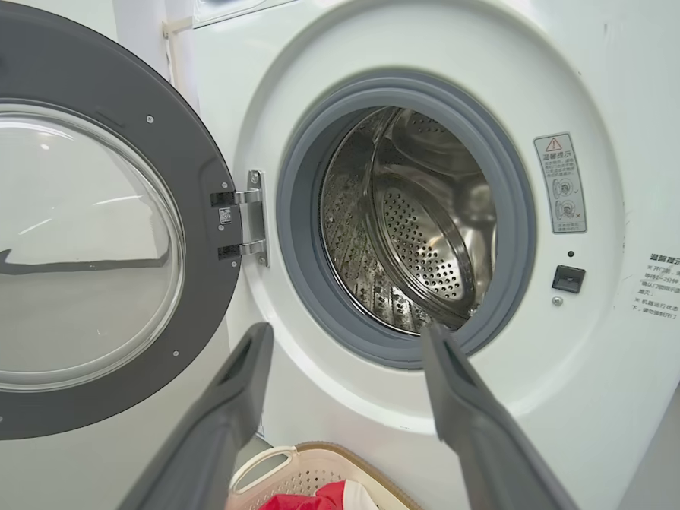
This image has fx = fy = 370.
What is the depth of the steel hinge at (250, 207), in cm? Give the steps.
Physical size ≈ 11.7 cm
Edge pixels: (248, 173), (253, 255)
Size in the image = √((253 - 248)² + (255 - 173)²) = 82 px
Distance from the camera = focal length · physical size / size in the image = 370 · 11.7 / 82 = 52.8 cm
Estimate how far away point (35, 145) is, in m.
0.34
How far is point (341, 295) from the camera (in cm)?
56.7
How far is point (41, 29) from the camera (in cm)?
32.7
